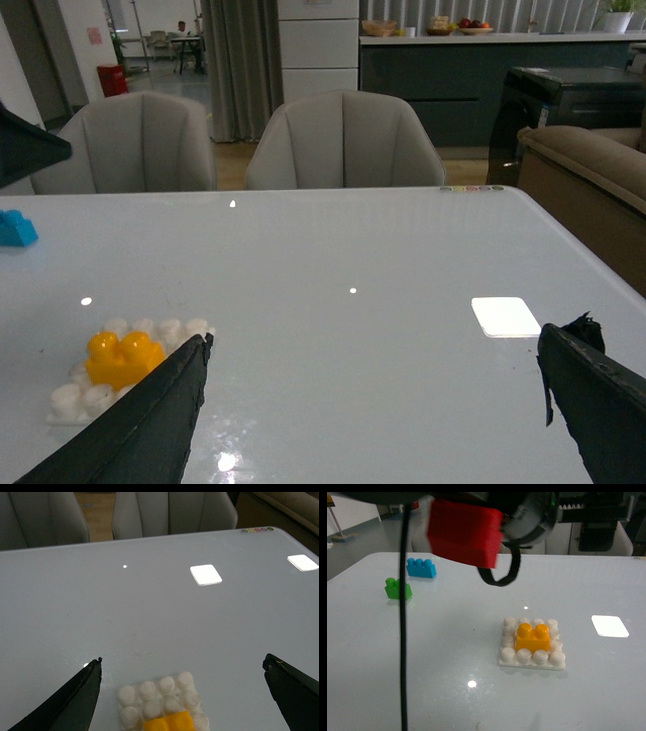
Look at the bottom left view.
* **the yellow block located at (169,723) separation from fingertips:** 189 millimetres.
